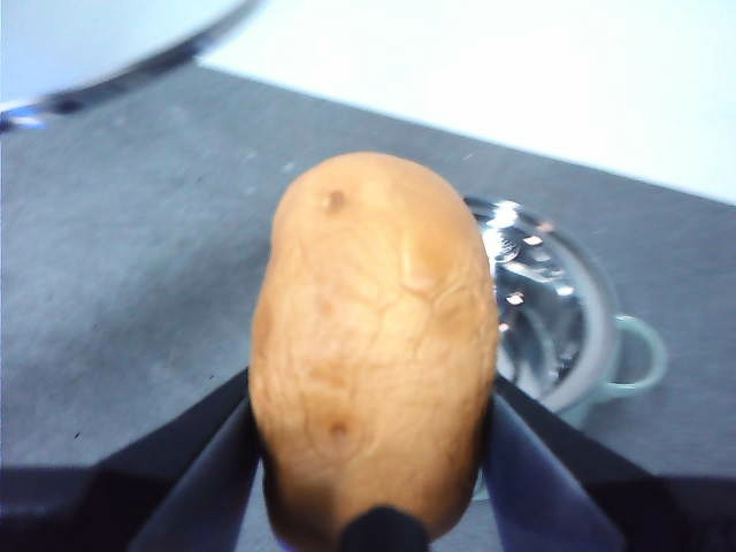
The orange-brown potato at <375, 345> — depth? Answer: Approximately 87 millimetres.
I need to know: is point <108, 275> over 900 millimetres from the camera? True or false? Answer: False.
depth of the pot at <552, 321> Answer: Approximately 443 millimetres.
Tell me how far into the scene point <251, 297> sits, measured from the camera. Answer: Approximately 565 millimetres.
In this image, is point <101, 145> over 320 millimetres away from the camera? True or false? Answer: True.
Tell me the distance between the camera and point <8, 435>. Answer: Approximately 459 millimetres.
Is point <622, 151> at less than 1000 millimetres from the camera? True or false? Answer: True.
Report the depth value at point <29, 435>. Answer: Approximately 459 millimetres.
